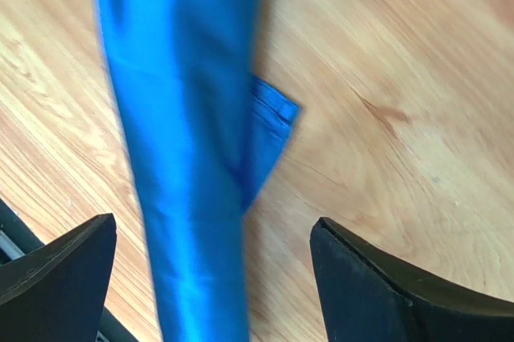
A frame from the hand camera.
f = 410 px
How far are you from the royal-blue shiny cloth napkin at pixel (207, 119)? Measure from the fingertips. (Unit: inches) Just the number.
2

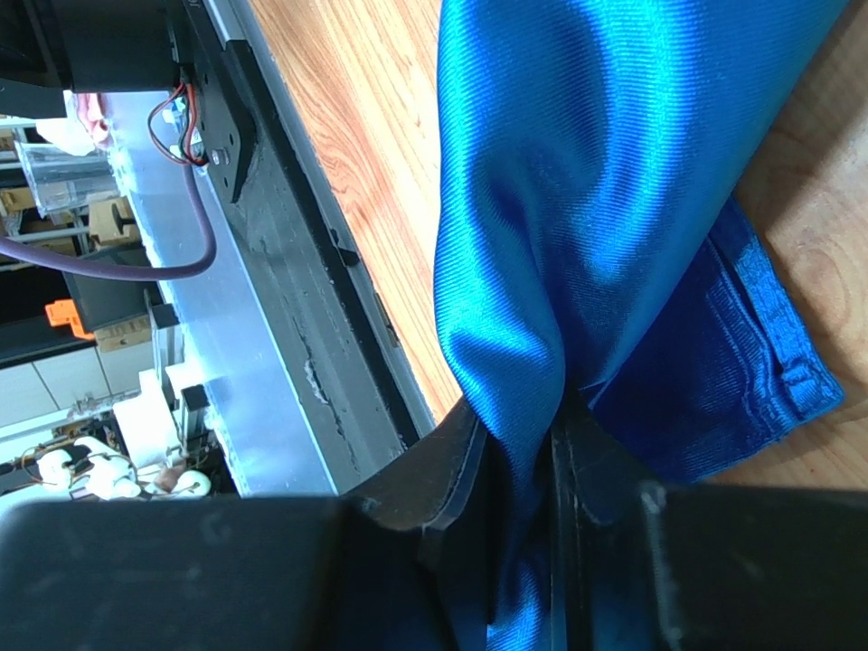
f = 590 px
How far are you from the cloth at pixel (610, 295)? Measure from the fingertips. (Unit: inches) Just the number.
2

